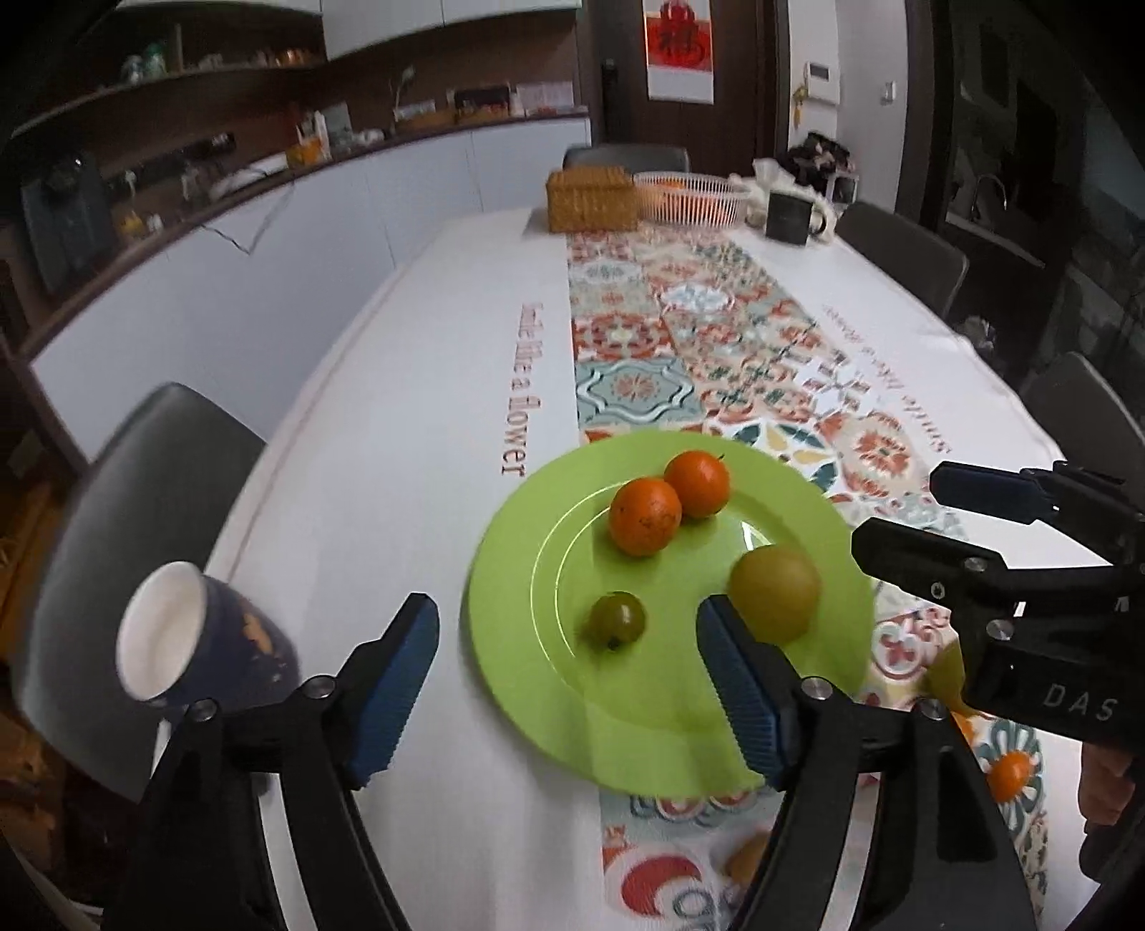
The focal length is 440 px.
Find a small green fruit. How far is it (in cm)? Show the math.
Pixel: (617, 618)
Opposite edges: (592, 604), (636, 640)
Apparent size = sqrt((636 - 592)^2 + (640 - 604)^2) = 57 px
Physical size: about 2.7 cm
Distance = focal length * physical size / apparent size = 440 * 2.7 / 57 = 20.8 cm
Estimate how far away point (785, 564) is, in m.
0.182
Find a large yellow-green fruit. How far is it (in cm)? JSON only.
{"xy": [775, 591], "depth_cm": 17.8}
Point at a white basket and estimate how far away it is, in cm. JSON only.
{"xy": [691, 198], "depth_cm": 65.3}
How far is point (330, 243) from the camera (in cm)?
111.7
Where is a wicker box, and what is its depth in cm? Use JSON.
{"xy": [591, 199], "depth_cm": 64.2}
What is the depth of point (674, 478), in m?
0.242
